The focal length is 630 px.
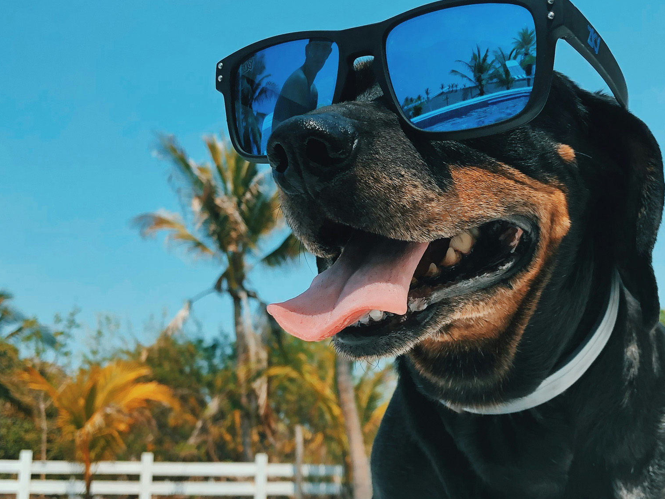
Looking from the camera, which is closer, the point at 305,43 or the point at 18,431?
the point at 305,43

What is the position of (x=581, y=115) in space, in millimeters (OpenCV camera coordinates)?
(767, -413, 1913)

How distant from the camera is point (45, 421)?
19146 millimetres

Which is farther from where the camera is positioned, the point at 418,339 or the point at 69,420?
the point at 69,420

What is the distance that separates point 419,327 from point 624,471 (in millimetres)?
755

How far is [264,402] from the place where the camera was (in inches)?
662

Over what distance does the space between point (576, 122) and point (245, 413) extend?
17147 mm

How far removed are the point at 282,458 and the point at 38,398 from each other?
25.2 ft

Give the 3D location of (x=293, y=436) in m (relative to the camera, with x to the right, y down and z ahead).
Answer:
(-1.18, 5.73, 19.44)

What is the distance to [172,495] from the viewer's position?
1560 centimetres

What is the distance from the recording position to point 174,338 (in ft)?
66.7

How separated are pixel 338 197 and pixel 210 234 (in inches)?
666

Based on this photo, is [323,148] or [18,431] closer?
[323,148]

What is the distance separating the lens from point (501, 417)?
1.91 metres

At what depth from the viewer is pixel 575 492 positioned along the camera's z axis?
1.78 meters

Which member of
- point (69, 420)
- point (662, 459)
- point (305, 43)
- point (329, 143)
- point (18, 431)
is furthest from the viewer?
point (18, 431)

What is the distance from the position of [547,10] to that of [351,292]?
931 millimetres

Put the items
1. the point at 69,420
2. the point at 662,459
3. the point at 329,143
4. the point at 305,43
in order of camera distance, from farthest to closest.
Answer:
the point at 69,420 > the point at 305,43 > the point at 662,459 > the point at 329,143

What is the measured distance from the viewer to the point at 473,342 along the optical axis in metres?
1.88

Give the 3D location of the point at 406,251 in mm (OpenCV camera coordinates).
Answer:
(200, 6, 1704)

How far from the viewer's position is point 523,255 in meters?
1.71

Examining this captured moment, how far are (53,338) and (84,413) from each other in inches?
352

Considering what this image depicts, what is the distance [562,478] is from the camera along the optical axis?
70.7 inches
